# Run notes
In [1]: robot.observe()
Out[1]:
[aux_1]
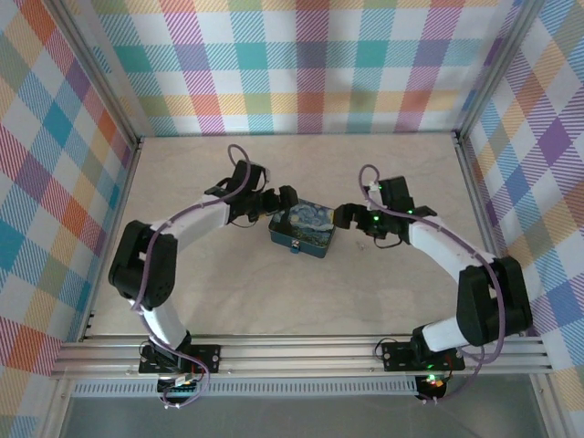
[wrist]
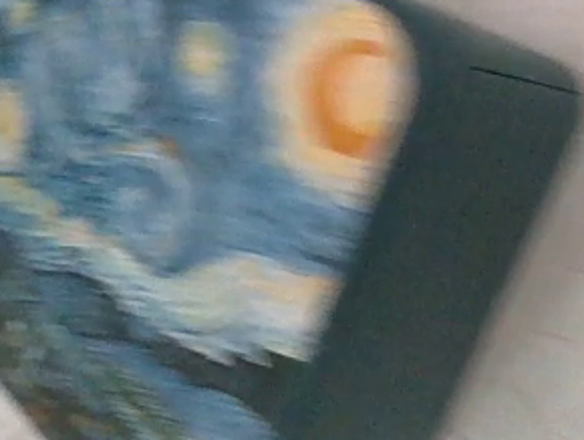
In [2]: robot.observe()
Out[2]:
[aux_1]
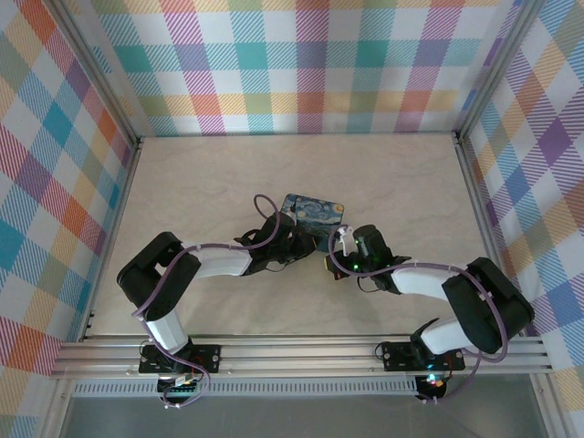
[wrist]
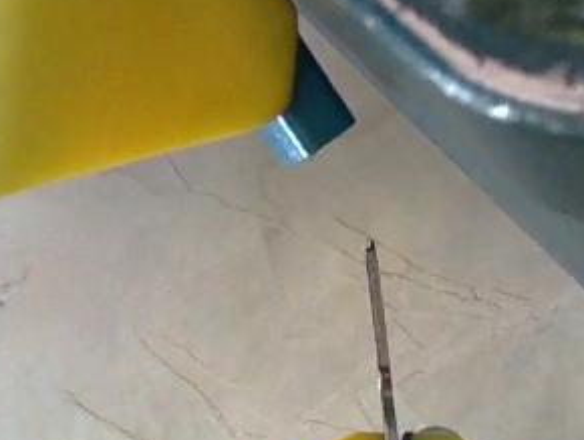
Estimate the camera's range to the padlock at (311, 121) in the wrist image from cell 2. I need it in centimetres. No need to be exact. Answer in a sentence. Relative to the camera, the padlock at (311, 121) in the wrist image from cell 2 sits at a depth of 10 cm.
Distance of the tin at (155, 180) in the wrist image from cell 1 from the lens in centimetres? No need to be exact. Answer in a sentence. Looking through the camera, the tin at (155, 180) in the wrist image from cell 1 is about 17 cm away.
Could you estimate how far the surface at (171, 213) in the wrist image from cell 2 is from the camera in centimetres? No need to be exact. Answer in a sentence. From the lens, the surface at (171, 213) in the wrist image from cell 2 is about 17 cm away.
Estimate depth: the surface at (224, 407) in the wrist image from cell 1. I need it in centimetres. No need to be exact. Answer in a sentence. The distance from the camera to the surface at (224, 407) in the wrist image from cell 1 is 16 cm.
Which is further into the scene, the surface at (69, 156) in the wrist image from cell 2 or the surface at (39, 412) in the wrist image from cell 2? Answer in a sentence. Measured from the camera, the farther of the surface at (69, 156) in the wrist image from cell 2 and the surface at (39, 412) in the wrist image from cell 2 is the surface at (39, 412) in the wrist image from cell 2.
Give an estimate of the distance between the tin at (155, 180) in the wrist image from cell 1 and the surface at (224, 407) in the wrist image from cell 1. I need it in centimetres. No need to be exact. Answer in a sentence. The surface at (224, 407) in the wrist image from cell 1 lies at a distance from the tin at (155, 180) in the wrist image from cell 1 of about 5 cm.
